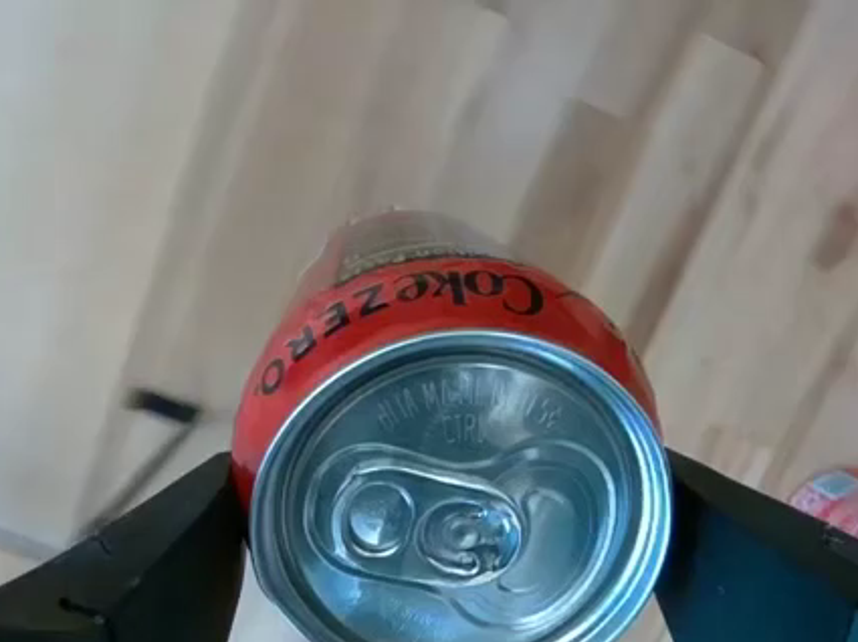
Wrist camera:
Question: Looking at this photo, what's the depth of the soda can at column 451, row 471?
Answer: 8.1 centimetres

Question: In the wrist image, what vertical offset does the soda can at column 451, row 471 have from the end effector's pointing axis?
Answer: up: 1.6 centimetres

